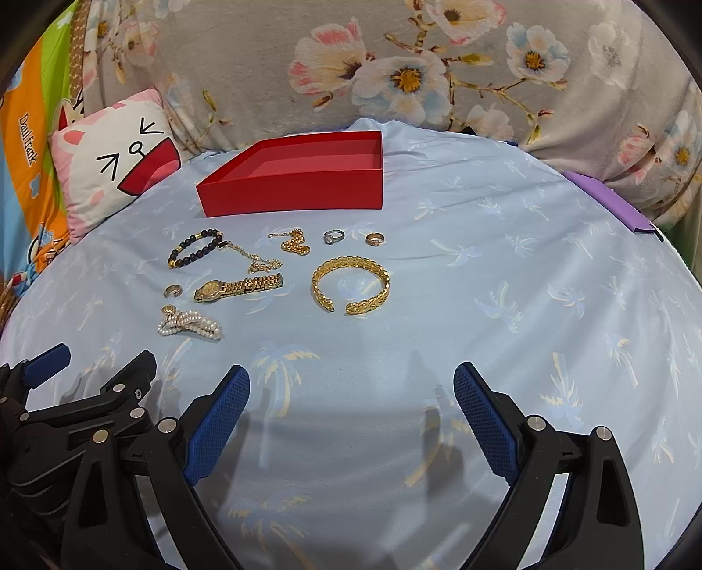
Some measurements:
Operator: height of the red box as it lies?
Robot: ~0.048 m
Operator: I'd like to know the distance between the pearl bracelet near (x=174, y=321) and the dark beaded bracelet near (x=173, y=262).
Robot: ~0.102 m
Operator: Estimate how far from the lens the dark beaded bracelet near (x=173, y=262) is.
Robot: ~0.242 m
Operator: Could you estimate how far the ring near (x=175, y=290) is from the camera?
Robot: ~0.214 m
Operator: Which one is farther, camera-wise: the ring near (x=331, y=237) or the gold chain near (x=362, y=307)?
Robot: the ring
